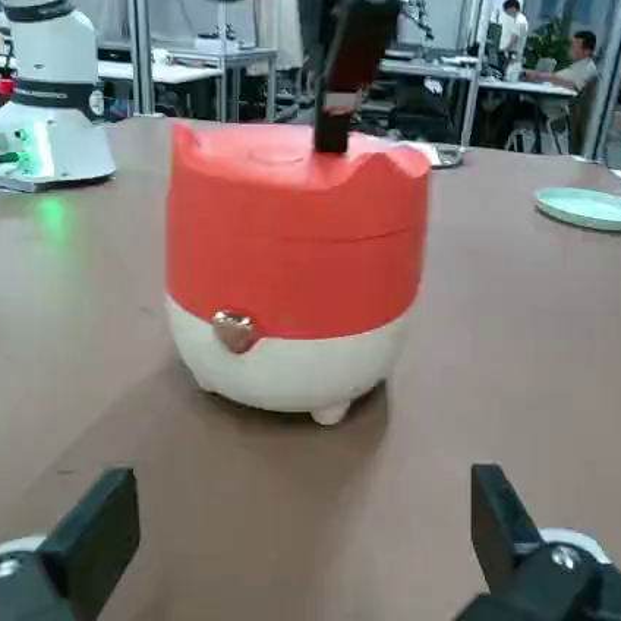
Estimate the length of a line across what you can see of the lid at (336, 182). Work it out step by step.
Physical span ~ 15.0 cm
Endpoints: (172, 180), (426, 184)
Span in pixels = sqrt((426 - 172)**2 + (184 - 180)**2) = 254 px
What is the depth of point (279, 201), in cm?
29.9
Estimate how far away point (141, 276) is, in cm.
58.6
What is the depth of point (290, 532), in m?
0.309
